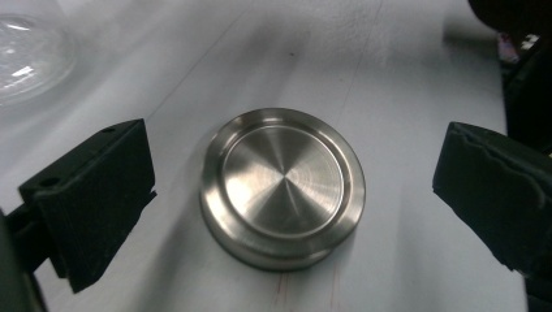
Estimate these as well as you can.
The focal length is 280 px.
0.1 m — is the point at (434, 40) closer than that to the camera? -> no
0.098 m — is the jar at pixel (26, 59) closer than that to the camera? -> no
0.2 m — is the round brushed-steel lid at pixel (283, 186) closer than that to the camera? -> yes
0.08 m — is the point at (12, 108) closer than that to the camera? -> no
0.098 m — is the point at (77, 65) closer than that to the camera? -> no
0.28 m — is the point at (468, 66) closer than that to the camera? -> yes
